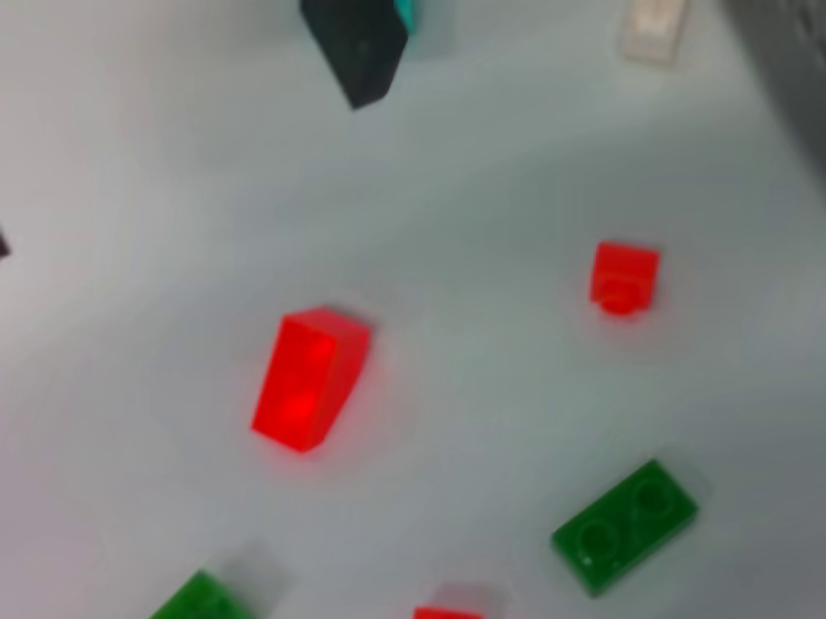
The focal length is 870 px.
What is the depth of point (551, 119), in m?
0.255
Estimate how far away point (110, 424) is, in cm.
23.0
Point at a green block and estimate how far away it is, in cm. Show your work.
Pixel: (622, 525)
Edge pixels: (571, 567), (679, 483)
Size in pixels = √((679 − 571)² + (567 − 483)²) = 137 px
True size ≈ 3.2 cm
Distance = focal length × true size / size in pixels = 870 × 3.2 / 137 = 20.3 cm
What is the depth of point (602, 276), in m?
0.220
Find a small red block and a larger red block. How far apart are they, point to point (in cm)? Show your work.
Small red block: pixel (622, 276), depth ≈ 21.9 cm
Larger red block: pixel (307, 379), depth ≈ 21.3 cm
Gap across the image ≈ 8.2 cm
Depth gap = 21.9 − 21.3 = 0.6 cm
Distance = √(gap across the image² + depth gap²) = √(8.2² + 0.6²) = 8.2 cm
